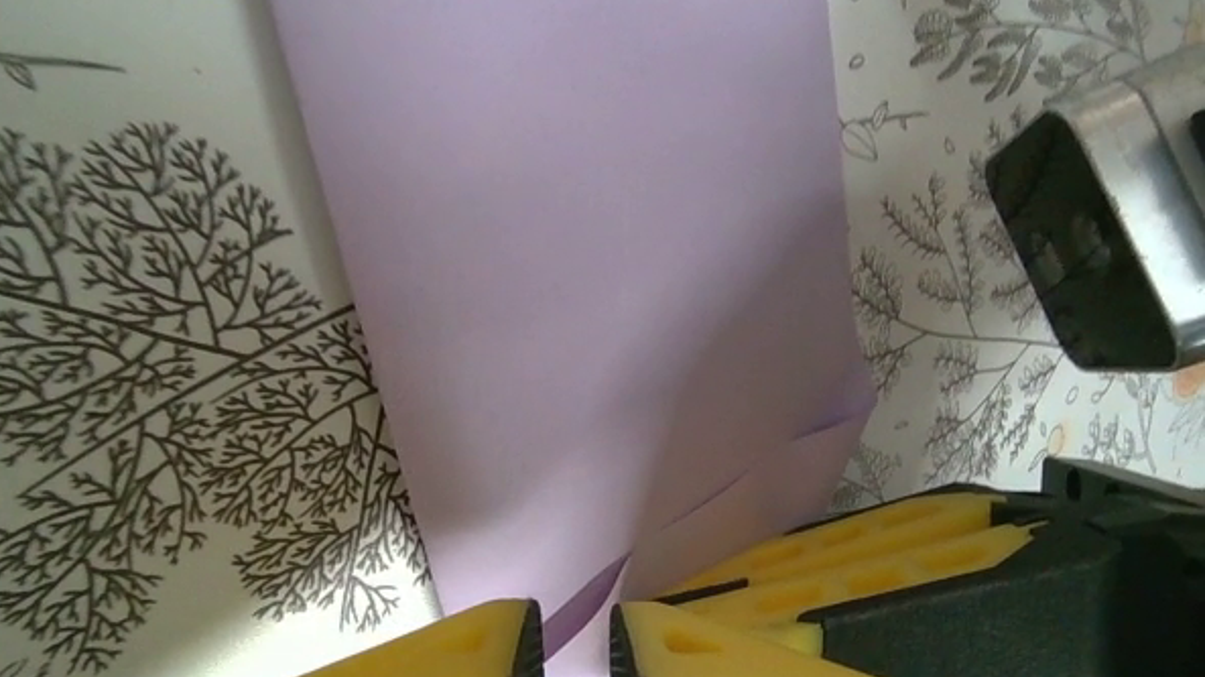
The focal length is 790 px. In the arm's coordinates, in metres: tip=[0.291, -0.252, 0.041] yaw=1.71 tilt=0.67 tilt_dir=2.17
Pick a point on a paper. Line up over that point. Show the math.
Paper: pixel (561, 62)
Spot straight below the gripper: (468, 558)
Error right in the image ≈ 0.016 m
Error up in the image ≈ 0.070 m
Image right, in the arm's axes = (cos(yaw), sin(yaw)) = (cos(1.71), sin(1.71)) = (-0.139, 0.990)
Image up, in the arm's axes = (-sin(yaw), cos(yaw)) = (-0.990, -0.139)
Move = error right × image right + error up × image up = 0.016 × (-0.139, 0.990) + 0.070 × (-0.990, -0.139) = (-0.072, 0.006) m
Target = tip + move = (0.291, -0.252) + (-0.072, 0.006) = (0.219, -0.246) m
Length of the move = √((-0.072)² + 0.006²) = 0.072 m
Lined up already (within 0.02 m)? 0.072 ≥ 0.02, so no
